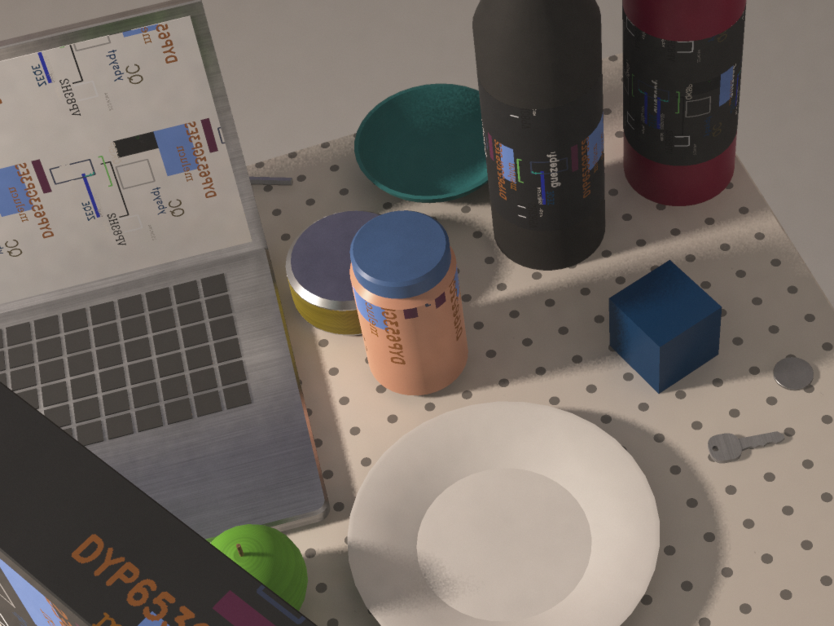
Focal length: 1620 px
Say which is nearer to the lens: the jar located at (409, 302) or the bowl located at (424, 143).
The jar is nearer the lens.
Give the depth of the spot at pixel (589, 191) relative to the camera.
Approximately 40.8 inches.
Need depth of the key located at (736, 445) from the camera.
Roughly 38.5 inches from the viewpoint.
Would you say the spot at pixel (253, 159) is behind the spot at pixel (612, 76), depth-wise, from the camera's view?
Yes.
